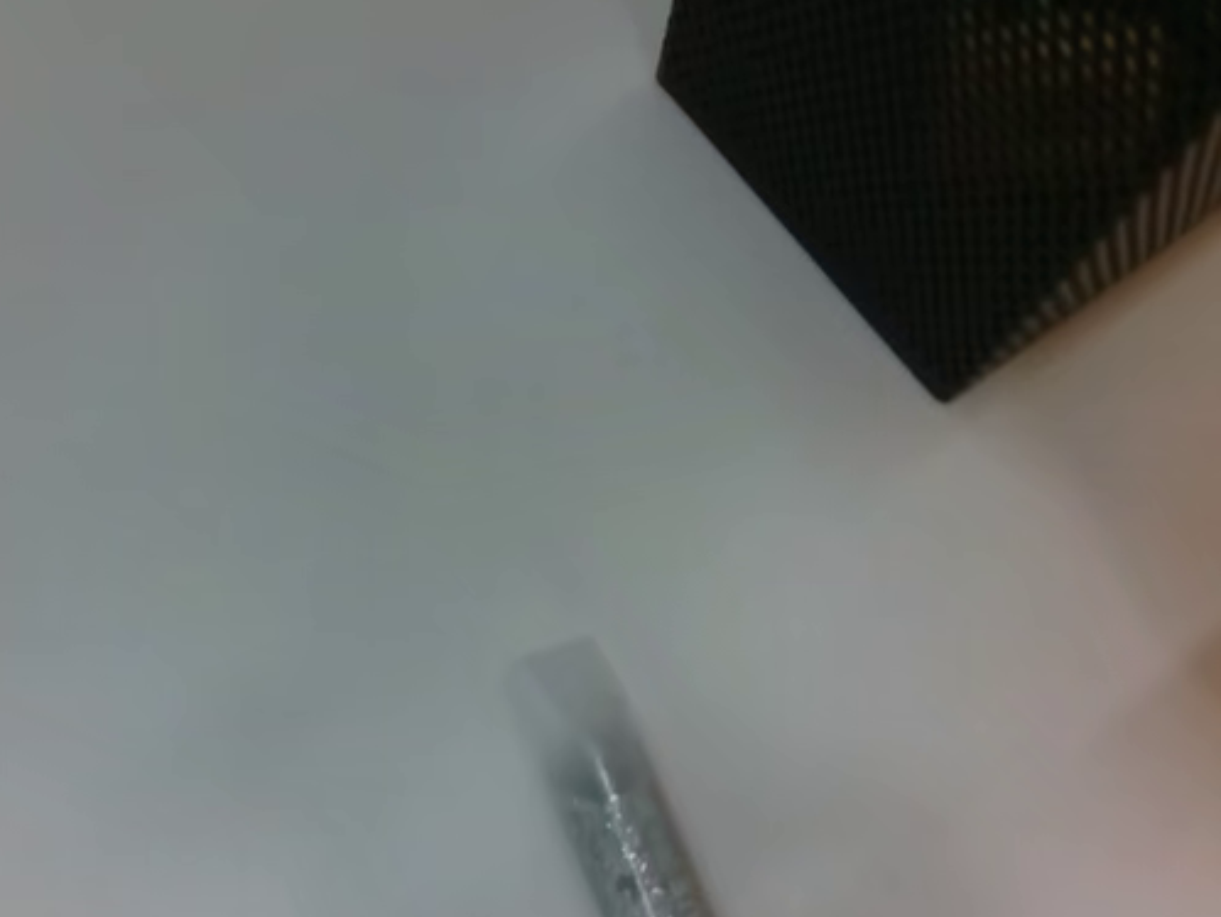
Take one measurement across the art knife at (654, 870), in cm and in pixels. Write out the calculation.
Actual size ≈ 1.5 cm
Edges: (591, 896), (691, 855)
Size in pixels = √((691 − 591)² + (896 − 855)²) = 108 px
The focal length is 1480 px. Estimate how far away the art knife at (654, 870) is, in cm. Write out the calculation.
Depth = focal length × actual size / size in pixels = 1480 × 1.5 / 108 = 20.6 cm
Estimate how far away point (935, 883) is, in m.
0.208
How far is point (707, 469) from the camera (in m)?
0.225
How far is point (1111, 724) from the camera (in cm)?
21.4
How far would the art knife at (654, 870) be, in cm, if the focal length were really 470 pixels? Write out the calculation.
Depth = focal length × actual size / size in pixels = 470 × 1.5 / 108 = 6.5 cm
